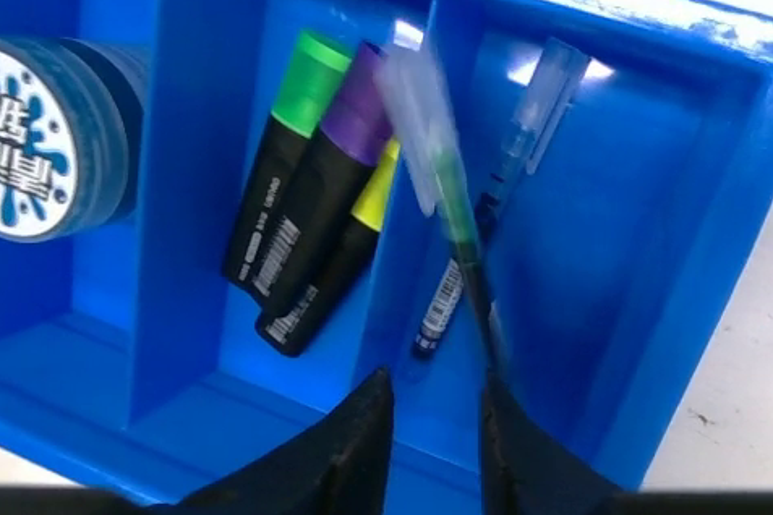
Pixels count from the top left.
The side offset from the fingertips to the purple highlighter at x=344, y=149 works out to 0.034 m left.
The off-center distance of the blue four-part tray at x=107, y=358 from the gripper centerline is 0.152 m left.
Straight-line range from the fingertips to the blue-white roll: 0.148 m.
Measured against the claw, the green highlighter at x=320, y=60 lies left.
Counting only the direction the gripper points, the purple highlighter at x=344, y=149 is ahead of the jaw tips by 0.094 m.
